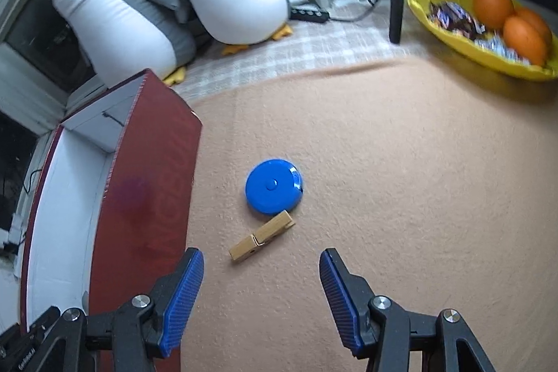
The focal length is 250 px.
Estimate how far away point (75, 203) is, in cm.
28.1
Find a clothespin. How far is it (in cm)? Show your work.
Location: (280, 222)
Endpoints: (231, 257), (290, 216)
Apparent size = √((290 − 231)² + (257 − 216)²) = 72 px
Actual size ≈ 6.0 cm
Depth = focal length × actual size ÷ apparent size = 250 × 6.0 ÷ 72 = 20.8 cm
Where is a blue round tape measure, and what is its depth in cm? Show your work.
Location: (274, 186)
Endpoints: (245, 194), (301, 178)
Apparent size = √((301 − 245)² + (194 − 178)²) = 58 px
Actual size ≈ 5.0 cm
Depth = focal length × actual size ÷ apparent size = 250 × 5.0 ÷ 58 = 21.6 cm
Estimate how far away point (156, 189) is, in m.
0.204
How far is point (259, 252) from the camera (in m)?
0.209
